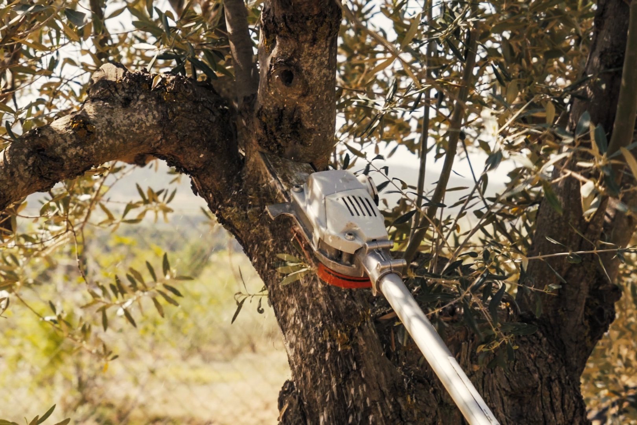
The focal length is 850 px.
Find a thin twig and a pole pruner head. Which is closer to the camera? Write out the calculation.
Thin twig: pixel (450, 148), depth ≈ 149.2 cm
Pole pruner head: pixel (338, 225), depth ≈ 111.9 cm
Comparison: 111.9 < 149.2
Closer to the camera: pole pruner head
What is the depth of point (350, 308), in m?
1.278
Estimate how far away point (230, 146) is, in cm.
140.9
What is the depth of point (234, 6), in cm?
138.2
